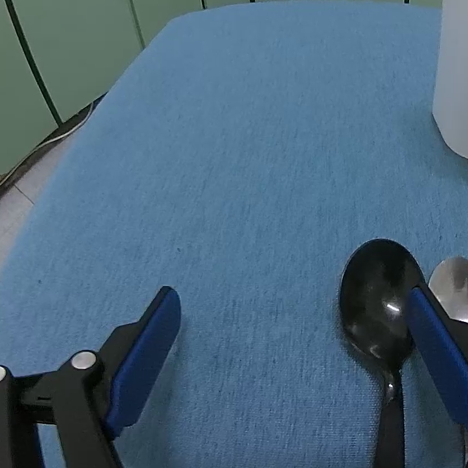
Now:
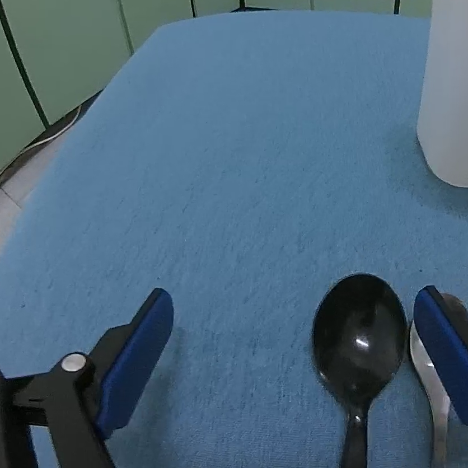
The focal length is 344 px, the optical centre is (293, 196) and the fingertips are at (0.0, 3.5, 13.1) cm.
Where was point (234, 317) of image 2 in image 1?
[254, 289]
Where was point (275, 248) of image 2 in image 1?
[295, 222]
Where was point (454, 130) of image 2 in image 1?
[466, 104]
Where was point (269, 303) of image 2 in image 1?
[290, 273]
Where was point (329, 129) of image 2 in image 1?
[344, 110]
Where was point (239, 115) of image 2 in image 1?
[252, 98]
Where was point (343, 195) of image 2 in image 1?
[362, 171]
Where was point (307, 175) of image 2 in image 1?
[324, 153]
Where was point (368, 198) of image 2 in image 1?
[386, 174]
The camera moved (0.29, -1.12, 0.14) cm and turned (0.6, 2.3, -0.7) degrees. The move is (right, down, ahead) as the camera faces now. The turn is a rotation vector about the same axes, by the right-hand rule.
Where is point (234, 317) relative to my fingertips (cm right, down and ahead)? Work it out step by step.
In image 1: (254, 289)
Lens distortion: too large to triangulate
Depth by eye ~ 13.3 cm
Right of the camera ~ -2.4 cm
Down from the camera ~ 5.0 cm
Offset = (right, down, depth) - fingertips = (-2.4, 5.0, 13.3) - (0.0, 3.5, 13.1) = (-2.4, 1.5, 0.2) cm
Between the fingers? maybe
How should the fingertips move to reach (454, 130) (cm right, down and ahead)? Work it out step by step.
In image 1: (466, 104)
Lens distortion: too large to triangulate
Depth by eye ~ 16.3 cm
Right of the camera ~ 8.4 cm
Down from the camera ~ -3.5 cm
Offset = (right, down, depth) - fingertips = (8.4, -3.5, 16.3) - (0.0, 3.5, 13.1) = (8.4, -7.0, 3.2) cm
Between the fingers? no
